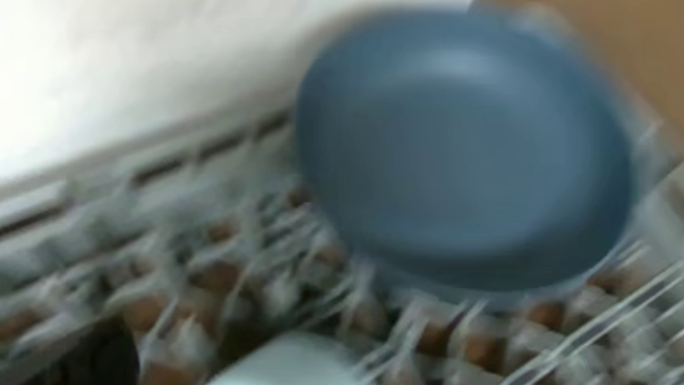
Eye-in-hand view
(1) Report the point-to-point distance between point (92,224) and point (99,366). Answer in cm.
Solution: About 29.0 cm
(2) I'd like the distance from the camera to point (461,144). Answer in cm.
Solution: About 39.5 cm
(3) I want to know how far point (462,262) is from the camera. Answer in cm.
Solution: About 36.3 cm
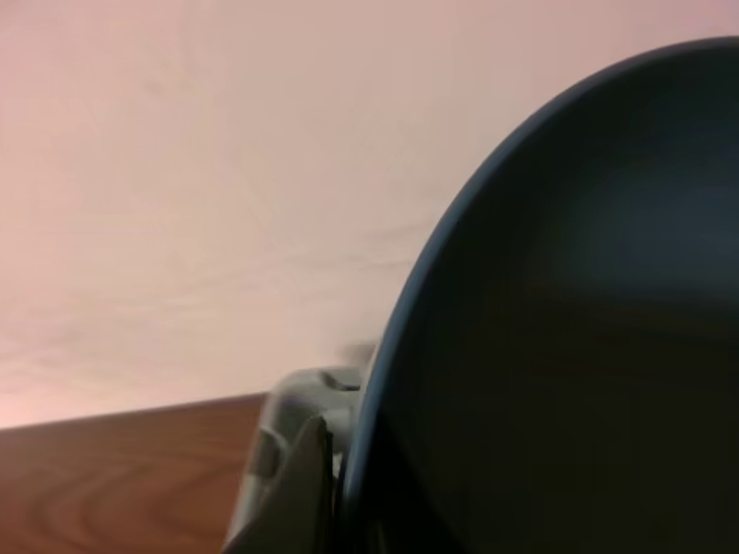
(4) Report the point-to-point distance between point (293,350) and point (5,463). Answer in cm.
Solution: About 51.6 cm
(5) I'd like the distance from the camera to point (133,494). Answer in cm.
Solution: About 47.9 cm
(6) I want to know how far point (214,473) is from the camera. Answer in cm.
Solution: About 44.7 cm
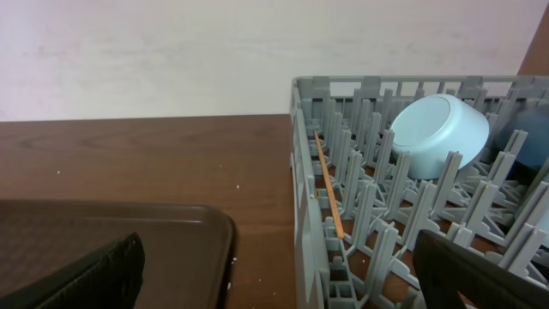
(7) Report the point-to-point distance between point (233,121) and point (122,44). Answer in cm.
Solution: About 26.1 cm
(8) I'd like the distance from the camera to point (262,35). Answer in cm.
Solution: About 53.7 cm
(9) I want to know how far point (233,121) is from the camera. Answer in cm.
Solution: About 59.2 cm
